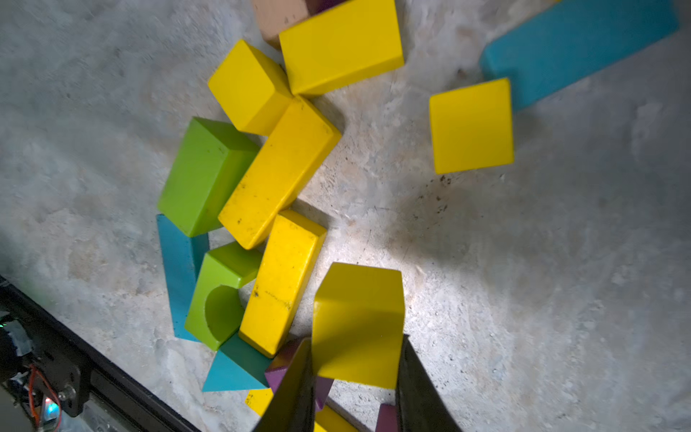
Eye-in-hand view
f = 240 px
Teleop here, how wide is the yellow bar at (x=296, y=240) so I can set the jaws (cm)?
3.2 centimetres.
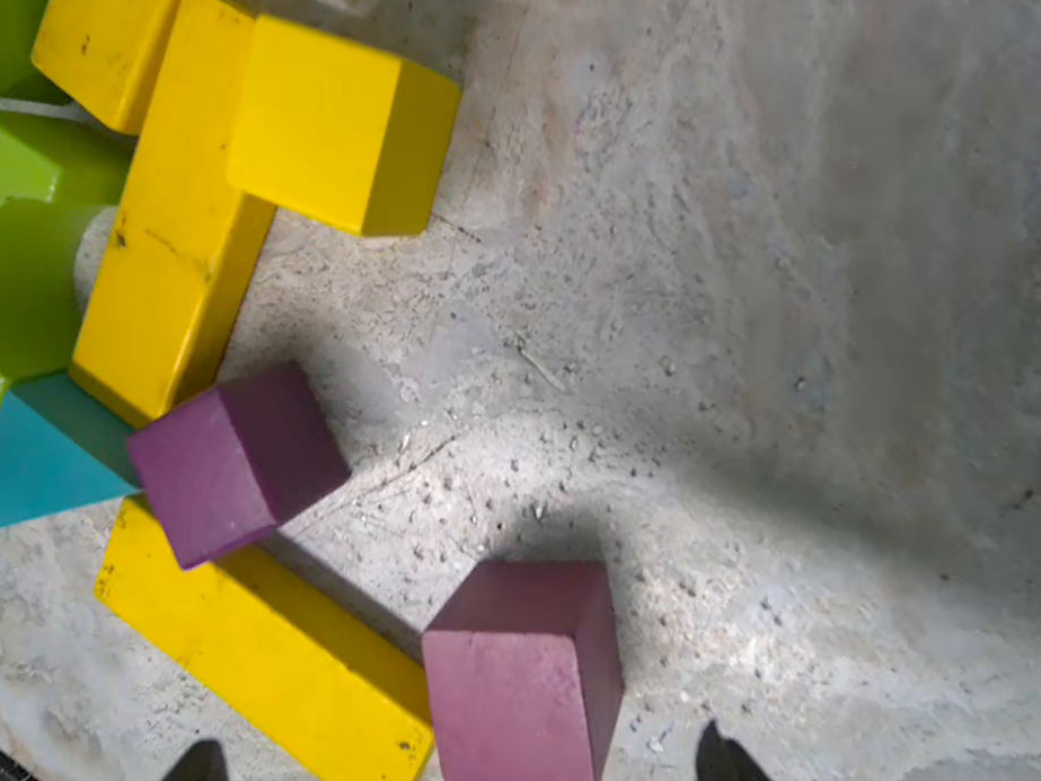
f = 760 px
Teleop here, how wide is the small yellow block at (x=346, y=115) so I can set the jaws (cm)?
4.0 centimetres.
